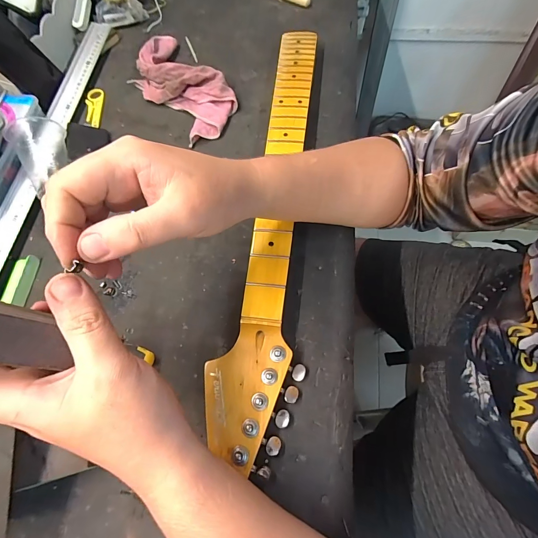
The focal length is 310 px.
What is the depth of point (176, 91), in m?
0.459
